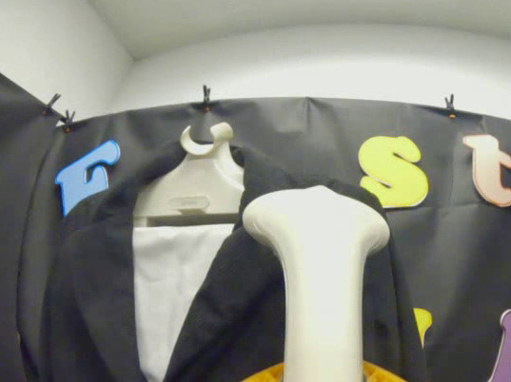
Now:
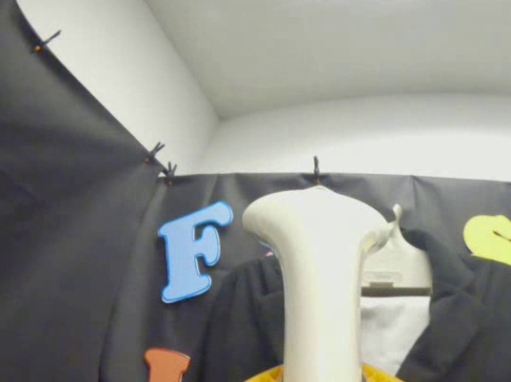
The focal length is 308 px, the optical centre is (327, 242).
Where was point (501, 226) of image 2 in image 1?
[403, 148]
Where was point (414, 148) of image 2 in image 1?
[318, 71]
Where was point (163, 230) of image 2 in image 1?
[59, 177]
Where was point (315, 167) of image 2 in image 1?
[205, 96]
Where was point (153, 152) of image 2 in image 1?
[50, 104]
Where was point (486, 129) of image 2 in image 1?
[403, 53]
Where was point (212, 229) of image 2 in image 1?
[101, 169]
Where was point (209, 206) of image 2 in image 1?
[100, 147]
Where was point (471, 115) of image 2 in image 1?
[389, 39]
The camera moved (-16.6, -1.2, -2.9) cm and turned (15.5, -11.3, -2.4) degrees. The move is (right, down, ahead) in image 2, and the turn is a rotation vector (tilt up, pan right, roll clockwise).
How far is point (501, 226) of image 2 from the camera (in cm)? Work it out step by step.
Same point in image 1: (403, 148)
Lens distortion: too large to triangulate
Depth by eye ≈ 85.6 cm
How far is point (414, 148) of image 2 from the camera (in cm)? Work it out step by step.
Same point in image 1: (318, 71)
Lens distortion: too large to triangulate
Depth by eye ≈ 127.7 cm
